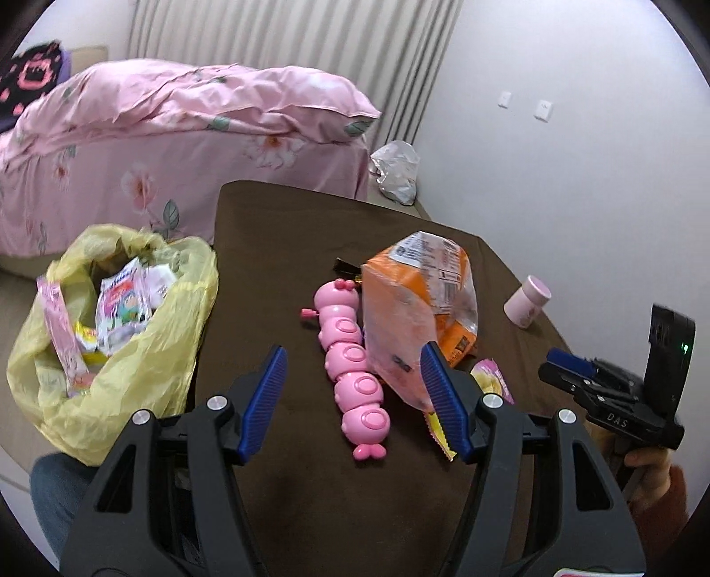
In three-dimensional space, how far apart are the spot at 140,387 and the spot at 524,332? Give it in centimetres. The straight-line distance between the spot at 140,387 and the spot at 524,332 is 44.5 centimetres.
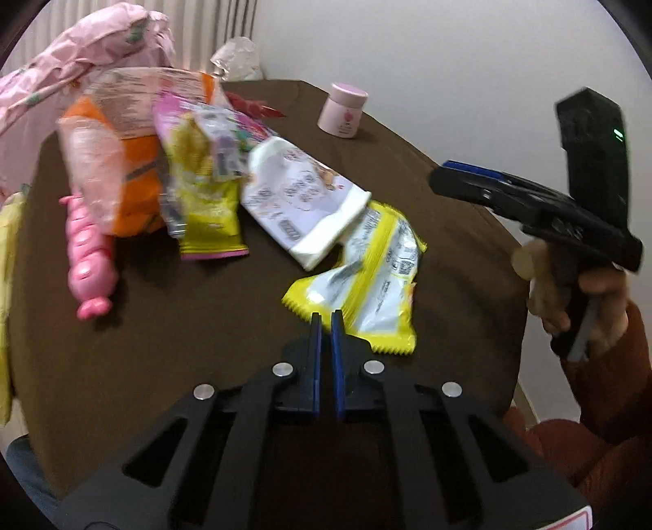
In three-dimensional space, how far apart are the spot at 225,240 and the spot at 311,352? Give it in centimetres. The straight-line distance between the spot at 225,240 and the spot at 311,352 is 9.2 centimetres.
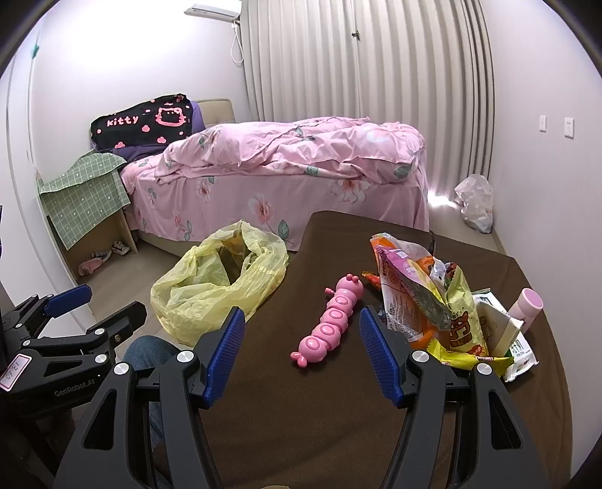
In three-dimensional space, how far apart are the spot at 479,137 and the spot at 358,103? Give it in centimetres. The straight-line distance between the spot at 479,137 and the spot at 358,103 is 123.7 centimetres.
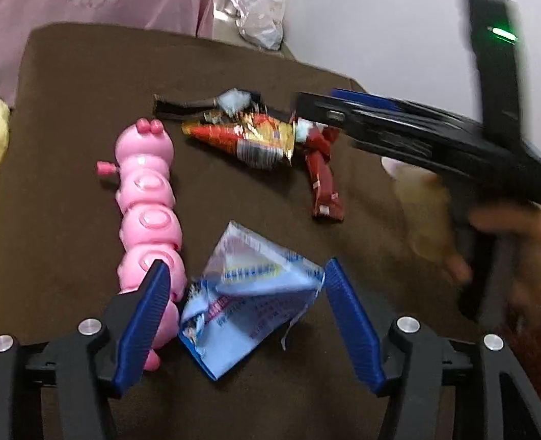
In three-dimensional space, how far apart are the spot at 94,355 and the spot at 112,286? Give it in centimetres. The straight-line distance between the spot at 94,355 and the spot at 112,286 is 8.7 centimetres.
